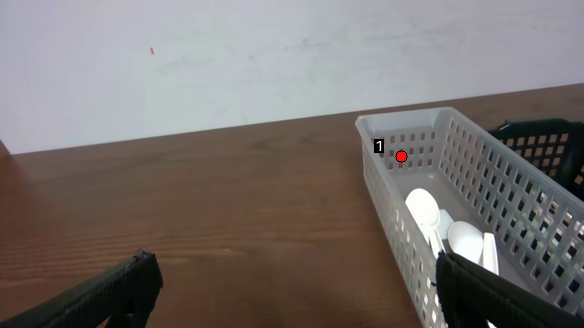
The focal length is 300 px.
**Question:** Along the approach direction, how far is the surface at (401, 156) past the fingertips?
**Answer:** 29.5 centimetres

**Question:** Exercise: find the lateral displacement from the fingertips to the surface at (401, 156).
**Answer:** Right by 14.4 centimetres

